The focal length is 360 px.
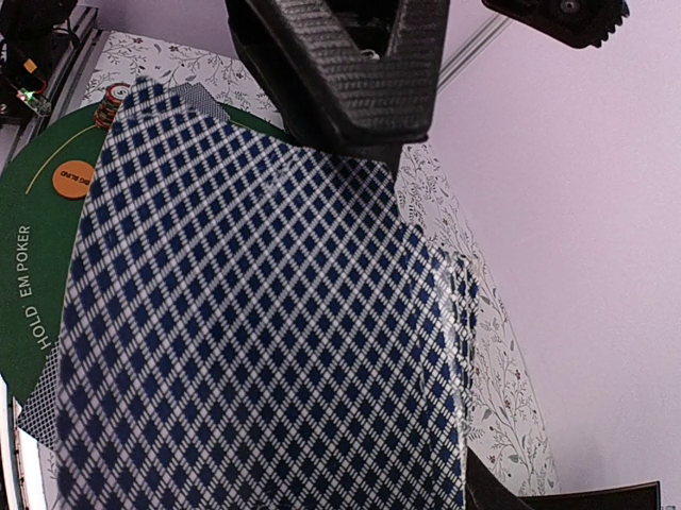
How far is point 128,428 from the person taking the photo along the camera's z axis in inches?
1.44

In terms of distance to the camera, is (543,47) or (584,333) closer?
(584,333)

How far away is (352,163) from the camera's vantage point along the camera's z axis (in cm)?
7.8

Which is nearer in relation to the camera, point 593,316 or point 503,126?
point 593,316

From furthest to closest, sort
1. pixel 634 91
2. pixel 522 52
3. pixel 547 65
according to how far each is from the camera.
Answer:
pixel 522 52
pixel 547 65
pixel 634 91

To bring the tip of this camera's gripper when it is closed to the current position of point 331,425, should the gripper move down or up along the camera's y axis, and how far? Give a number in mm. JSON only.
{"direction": "up", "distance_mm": 25}

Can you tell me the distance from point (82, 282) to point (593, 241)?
0.656m

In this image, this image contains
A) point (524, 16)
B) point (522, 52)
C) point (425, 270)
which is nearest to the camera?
point (425, 270)

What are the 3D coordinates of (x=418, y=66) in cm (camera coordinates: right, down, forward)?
(1.4, -3.3, 5.8)

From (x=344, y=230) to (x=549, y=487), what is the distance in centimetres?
67.3

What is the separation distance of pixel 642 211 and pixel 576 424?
375 mm

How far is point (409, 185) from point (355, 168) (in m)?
0.597

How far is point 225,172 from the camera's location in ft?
0.199

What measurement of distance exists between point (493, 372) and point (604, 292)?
0.762ft

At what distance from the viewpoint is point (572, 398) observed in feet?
1.657

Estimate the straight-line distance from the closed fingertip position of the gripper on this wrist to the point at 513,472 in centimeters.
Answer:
51.3

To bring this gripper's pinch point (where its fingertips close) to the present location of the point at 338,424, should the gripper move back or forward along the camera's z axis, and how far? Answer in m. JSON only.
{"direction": "back", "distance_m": 0.040}

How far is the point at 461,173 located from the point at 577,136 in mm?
267

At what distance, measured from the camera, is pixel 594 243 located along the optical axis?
1.667ft

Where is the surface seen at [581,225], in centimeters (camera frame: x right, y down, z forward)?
(41.0, -4.7, 52.8)

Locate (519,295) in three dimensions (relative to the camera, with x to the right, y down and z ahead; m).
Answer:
(0.330, 0.080, 0.616)

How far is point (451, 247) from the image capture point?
2.057ft

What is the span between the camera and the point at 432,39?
0.058 m

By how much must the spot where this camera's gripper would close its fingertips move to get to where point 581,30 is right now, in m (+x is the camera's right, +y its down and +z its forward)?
(0.091, -0.139, 0.007)

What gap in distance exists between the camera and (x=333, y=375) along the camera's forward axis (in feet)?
0.186

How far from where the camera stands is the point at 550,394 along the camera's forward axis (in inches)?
21.27
